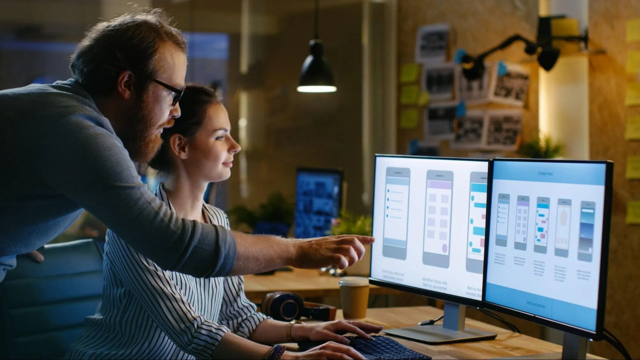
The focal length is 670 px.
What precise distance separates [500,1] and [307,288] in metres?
1.88

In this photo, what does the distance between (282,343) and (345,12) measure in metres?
2.78

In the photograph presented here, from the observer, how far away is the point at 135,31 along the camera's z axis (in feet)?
4.82

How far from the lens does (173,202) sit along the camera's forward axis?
1.79 m

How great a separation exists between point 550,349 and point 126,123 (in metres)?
1.15

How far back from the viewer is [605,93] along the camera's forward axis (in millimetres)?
2957

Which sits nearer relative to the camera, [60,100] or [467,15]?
[60,100]

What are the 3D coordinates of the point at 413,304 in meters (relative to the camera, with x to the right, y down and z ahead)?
(0.52, 0.69, 3.75)

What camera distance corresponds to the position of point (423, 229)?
1.80 metres

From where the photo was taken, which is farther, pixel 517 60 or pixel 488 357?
pixel 517 60

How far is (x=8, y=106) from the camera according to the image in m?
1.34

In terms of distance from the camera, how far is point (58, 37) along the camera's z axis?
3.40m

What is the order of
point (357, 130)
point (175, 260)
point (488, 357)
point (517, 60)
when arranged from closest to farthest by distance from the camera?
point (175, 260) → point (488, 357) → point (517, 60) → point (357, 130)

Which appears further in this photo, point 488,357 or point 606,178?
point 488,357

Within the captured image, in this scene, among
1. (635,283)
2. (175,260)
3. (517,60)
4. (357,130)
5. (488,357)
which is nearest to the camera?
(175,260)

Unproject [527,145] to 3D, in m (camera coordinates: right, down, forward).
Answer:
(0.99, -0.17, 3.20)

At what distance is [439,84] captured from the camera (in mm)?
3789

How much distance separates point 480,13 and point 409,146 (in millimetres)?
868

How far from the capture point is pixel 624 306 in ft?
9.44

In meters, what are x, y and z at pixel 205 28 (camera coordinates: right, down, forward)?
(-0.65, -0.85, 3.79)

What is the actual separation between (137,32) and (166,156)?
458 mm

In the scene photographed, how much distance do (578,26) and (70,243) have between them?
7.62 feet

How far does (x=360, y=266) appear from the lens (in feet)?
9.29
